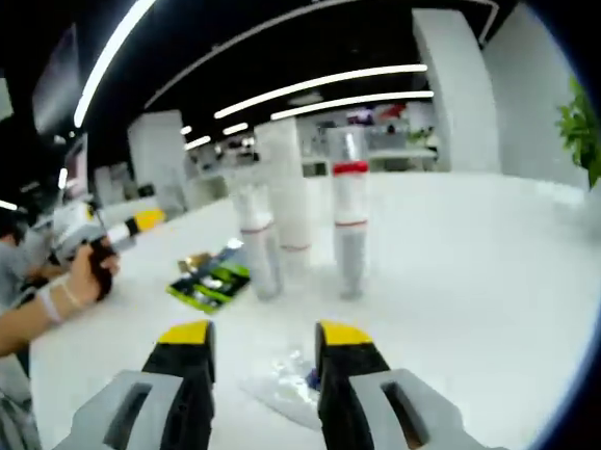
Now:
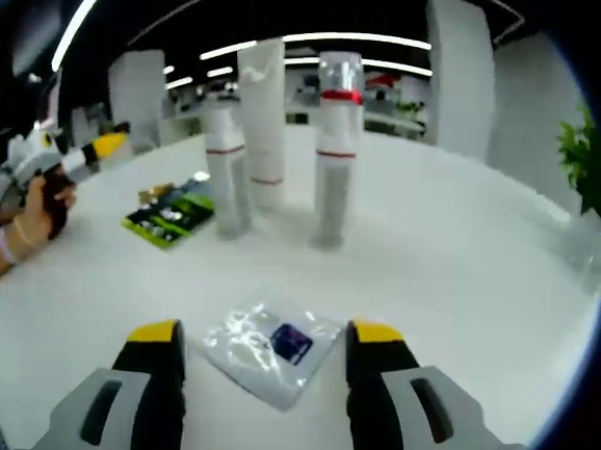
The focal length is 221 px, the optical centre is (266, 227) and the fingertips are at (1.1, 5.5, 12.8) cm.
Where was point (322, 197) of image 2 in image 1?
[343, 262]
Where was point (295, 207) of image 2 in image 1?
[323, 267]
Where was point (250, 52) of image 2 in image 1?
[265, 132]
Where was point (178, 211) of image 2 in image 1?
[218, 279]
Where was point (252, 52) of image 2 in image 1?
[267, 132]
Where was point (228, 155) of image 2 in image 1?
[260, 232]
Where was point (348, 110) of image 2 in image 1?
[357, 180]
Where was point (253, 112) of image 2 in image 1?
[276, 188]
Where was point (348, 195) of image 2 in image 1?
[365, 257]
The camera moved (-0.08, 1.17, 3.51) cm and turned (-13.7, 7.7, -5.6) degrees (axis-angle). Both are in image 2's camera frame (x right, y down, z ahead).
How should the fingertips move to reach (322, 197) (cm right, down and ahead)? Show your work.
Same point in image 1: (343, 262)
Lens distortion: too large to triangulate
Depth by eye ~ 16.7 cm
Right of the camera ~ 4.4 cm
Down from the camera ~ -2.3 cm
Offset = (right, down, depth) - fingertips = (4.4, -2.3, 16.7) - (1.1, 5.5, 12.8) = (3.3, -7.8, 3.9) cm
Is that point where the fingertips would close? no
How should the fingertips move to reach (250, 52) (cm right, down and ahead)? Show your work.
Same point in image 1: (265, 132)
Lens distortion: too large to triangulate
Depth by eye ~ 17.1 cm
Right of the camera ~ -1.7 cm
Down from the camera ~ -17.6 cm
Offset = (right, down, depth) - fingertips = (-1.7, -17.6, 17.1) - (1.1, 5.5, 12.8) = (-2.8, -23.1, 4.3) cm
Is that point where the fingertips would close? no
